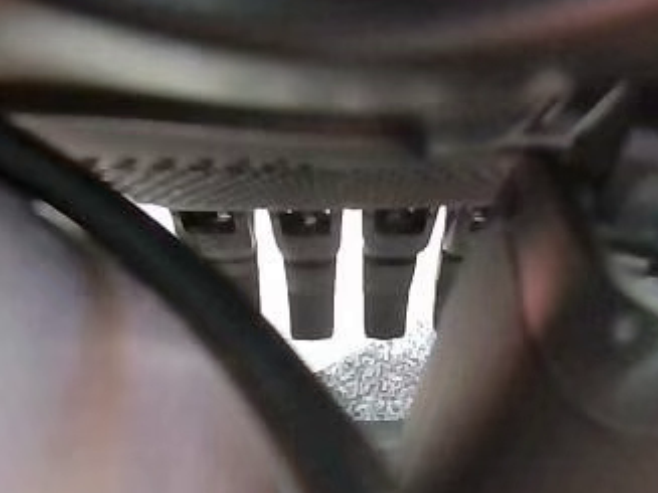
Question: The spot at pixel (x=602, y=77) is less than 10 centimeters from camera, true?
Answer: Yes

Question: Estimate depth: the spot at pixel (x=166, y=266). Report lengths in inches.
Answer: Roughly 2.9 inches

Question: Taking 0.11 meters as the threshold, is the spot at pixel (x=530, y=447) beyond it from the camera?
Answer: No

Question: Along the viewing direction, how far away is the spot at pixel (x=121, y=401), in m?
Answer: Roughly 0.071 meters

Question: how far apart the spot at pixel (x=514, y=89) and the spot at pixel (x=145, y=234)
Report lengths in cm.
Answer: Roughly 4.5 centimeters

